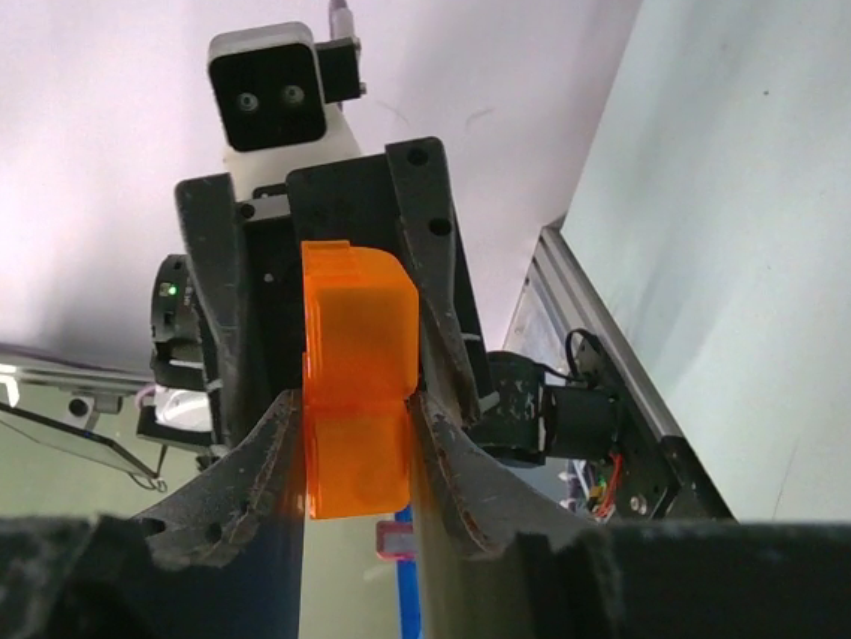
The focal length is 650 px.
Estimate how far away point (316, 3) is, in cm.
65.2
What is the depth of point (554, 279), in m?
0.740
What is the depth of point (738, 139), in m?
0.444
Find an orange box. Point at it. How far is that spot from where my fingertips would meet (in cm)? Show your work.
Where the fingertips would meet: pixel (362, 401), depth ≈ 14.9 cm
Orange box: pixel (361, 361), depth ≈ 12.6 cm
Ahead = object depth − fingertip depth = 12.6 − 14.9 = -2.3 cm
Right of the fingertips ≈ 0.0 cm
Down from the fingertips ≈ -1.1 cm
Distance = √(ahead² + right² + down²) = √((-2.3)² + 0.0² + (-1.1)²) = 2.5 cm
